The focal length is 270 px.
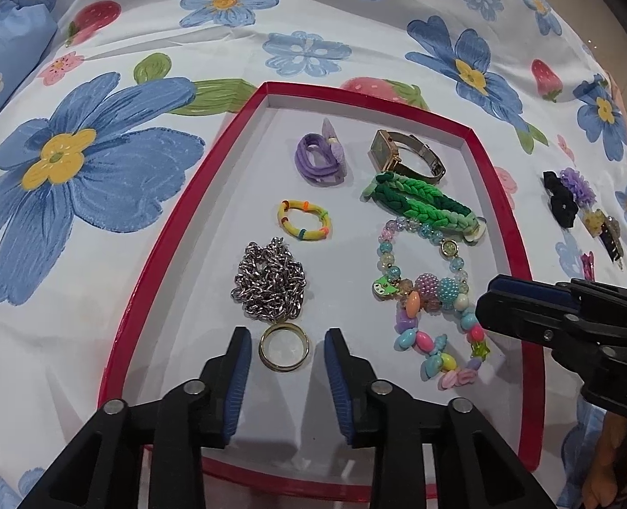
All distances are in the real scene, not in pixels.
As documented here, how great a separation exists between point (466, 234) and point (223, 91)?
0.250 metres

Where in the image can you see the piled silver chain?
(270, 286)

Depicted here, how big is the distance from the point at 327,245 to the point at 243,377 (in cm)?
9.3

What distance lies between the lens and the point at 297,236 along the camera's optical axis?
0.161 m

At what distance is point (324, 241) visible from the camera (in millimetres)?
163

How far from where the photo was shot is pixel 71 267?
0.114 meters

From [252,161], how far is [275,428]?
17.1 centimetres

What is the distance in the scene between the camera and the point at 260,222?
16.2cm

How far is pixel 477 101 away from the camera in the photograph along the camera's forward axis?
319mm

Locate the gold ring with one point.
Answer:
(284,346)

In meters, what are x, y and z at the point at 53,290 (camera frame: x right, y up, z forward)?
(-0.148, -0.019, 0.104)

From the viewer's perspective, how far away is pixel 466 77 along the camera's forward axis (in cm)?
36.2

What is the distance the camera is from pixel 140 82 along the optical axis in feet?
0.699

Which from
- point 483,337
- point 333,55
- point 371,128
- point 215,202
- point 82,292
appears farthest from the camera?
point 333,55

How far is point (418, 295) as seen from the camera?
136mm

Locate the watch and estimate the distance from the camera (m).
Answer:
(407,155), 0.222 m

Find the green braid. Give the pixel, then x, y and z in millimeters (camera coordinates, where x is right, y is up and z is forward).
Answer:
(426, 197), at (82, 42, 185)

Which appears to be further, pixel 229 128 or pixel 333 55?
pixel 333 55

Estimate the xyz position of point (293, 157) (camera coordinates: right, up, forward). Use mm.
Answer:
(-14, 73, 199)

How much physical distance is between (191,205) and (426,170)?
0.185 metres

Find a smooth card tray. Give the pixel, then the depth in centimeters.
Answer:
(157, 258), 11.8 centimeters

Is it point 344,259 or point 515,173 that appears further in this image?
point 515,173
